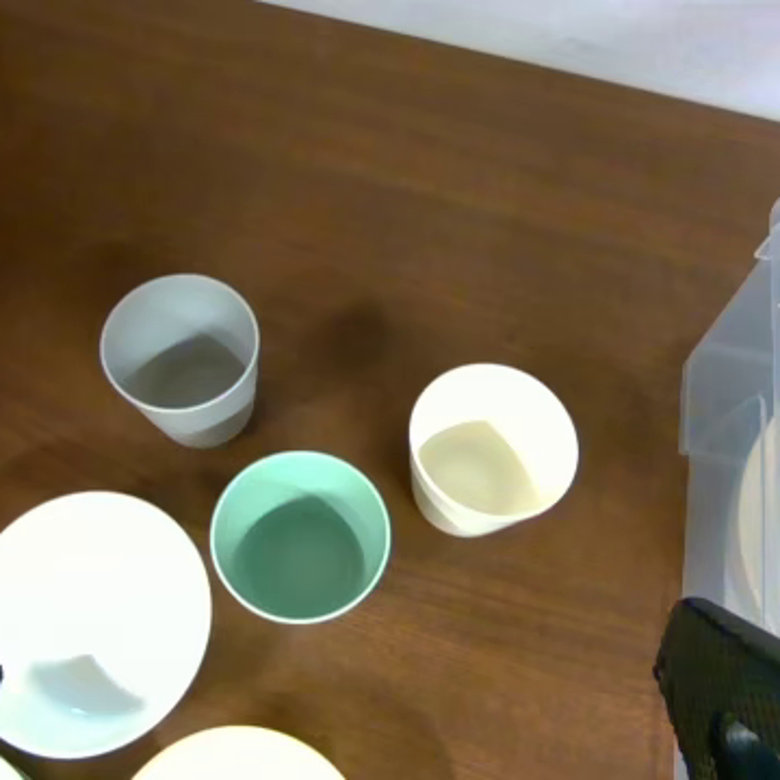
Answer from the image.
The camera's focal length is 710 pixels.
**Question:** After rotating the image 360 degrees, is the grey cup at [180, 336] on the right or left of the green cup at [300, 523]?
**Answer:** left

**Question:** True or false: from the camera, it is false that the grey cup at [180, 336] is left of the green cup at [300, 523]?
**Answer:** false

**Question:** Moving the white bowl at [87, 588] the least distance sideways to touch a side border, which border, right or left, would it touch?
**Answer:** left

